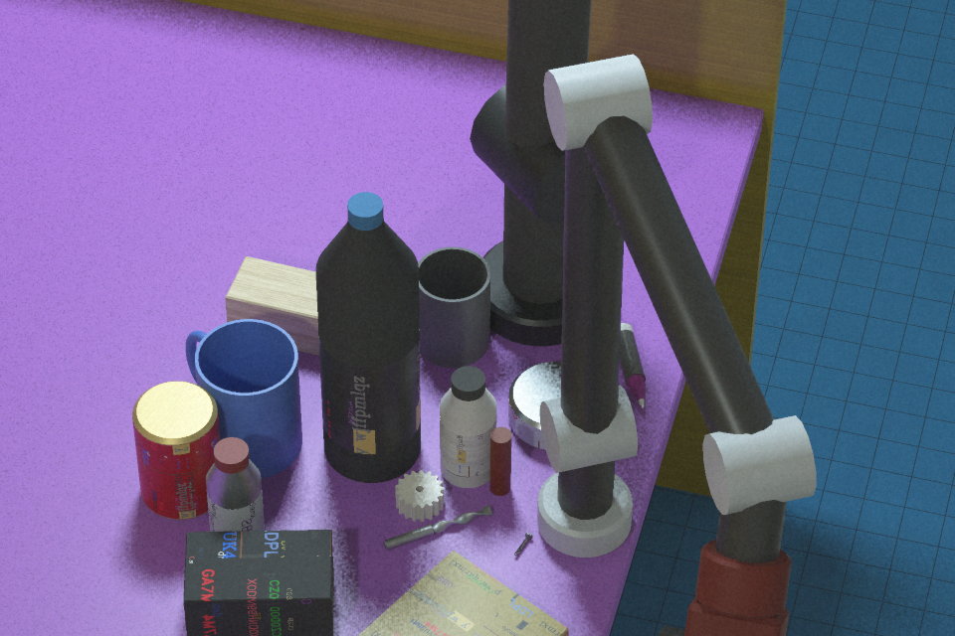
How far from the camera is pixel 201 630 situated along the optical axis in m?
2.761

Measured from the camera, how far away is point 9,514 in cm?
288.2

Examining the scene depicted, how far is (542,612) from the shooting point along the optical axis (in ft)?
9.147

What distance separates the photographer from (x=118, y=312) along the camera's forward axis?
120.03 inches

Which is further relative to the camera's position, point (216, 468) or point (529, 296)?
point (529, 296)

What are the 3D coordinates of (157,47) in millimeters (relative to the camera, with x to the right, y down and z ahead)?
(-325, -276, 3299)

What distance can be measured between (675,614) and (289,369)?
0.829 metres

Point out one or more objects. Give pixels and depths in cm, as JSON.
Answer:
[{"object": "bottle", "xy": [467, 428], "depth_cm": 284.5}]

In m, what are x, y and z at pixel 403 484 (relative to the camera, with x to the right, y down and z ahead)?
(-0.066, 0.148, 2.882)

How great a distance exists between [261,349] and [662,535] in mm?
873

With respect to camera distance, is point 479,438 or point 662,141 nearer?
point 479,438

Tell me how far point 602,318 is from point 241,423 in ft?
1.250

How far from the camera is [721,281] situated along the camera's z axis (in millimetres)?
3435

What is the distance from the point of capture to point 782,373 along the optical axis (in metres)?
3.823

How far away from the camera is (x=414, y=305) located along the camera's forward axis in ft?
9.105

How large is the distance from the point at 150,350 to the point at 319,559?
0.354 m

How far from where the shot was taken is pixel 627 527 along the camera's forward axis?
112.25 inches

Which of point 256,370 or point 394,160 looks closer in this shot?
point 256,370
